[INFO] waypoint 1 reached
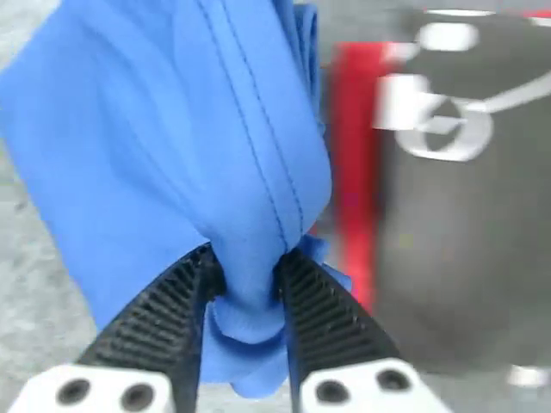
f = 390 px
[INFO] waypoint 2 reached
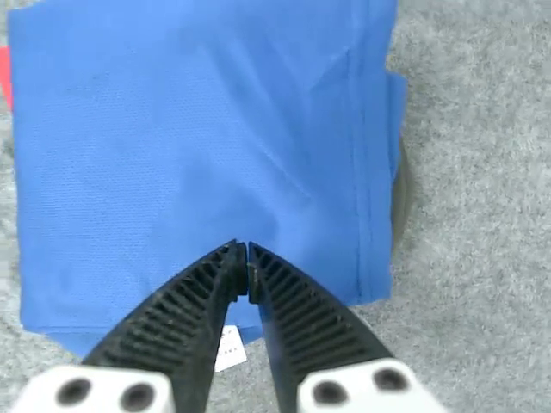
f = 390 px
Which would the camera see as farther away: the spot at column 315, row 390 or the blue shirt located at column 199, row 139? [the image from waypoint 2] the blue shirt located at column 199, row 139
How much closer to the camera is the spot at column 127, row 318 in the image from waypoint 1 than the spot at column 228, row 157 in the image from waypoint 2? 7.7 cm
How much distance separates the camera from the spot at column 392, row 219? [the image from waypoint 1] about 17.2 cm
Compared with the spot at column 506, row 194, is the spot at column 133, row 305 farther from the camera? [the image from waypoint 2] no
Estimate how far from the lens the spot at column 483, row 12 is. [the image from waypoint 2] about 22.0 cm
